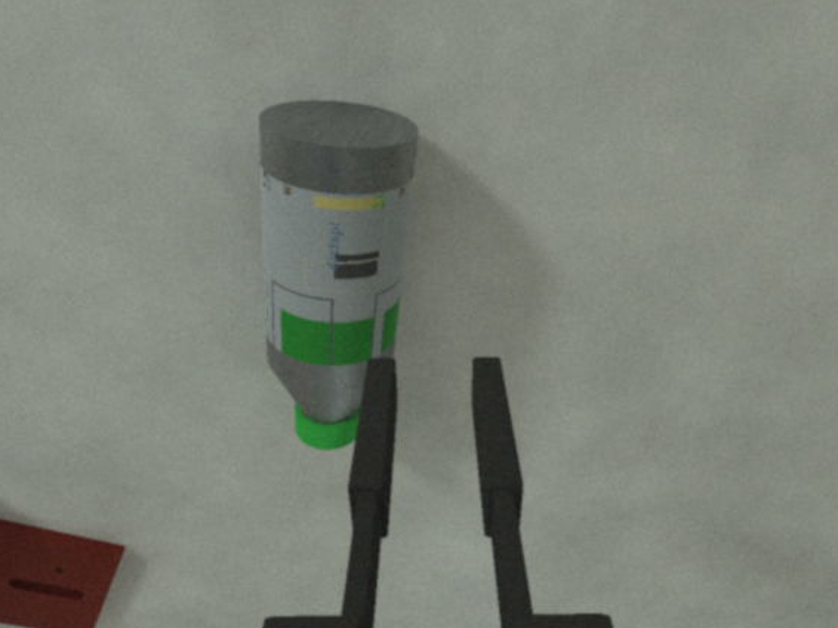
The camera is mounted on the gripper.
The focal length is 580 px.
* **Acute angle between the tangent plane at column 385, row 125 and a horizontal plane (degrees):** 90 deg
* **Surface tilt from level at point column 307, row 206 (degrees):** 18 deg
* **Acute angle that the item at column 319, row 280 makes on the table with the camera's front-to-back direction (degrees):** 11 deg
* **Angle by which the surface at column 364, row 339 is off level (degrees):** 30 deg
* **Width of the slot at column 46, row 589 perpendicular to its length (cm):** 1 centimetre
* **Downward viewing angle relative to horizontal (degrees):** 56 deg
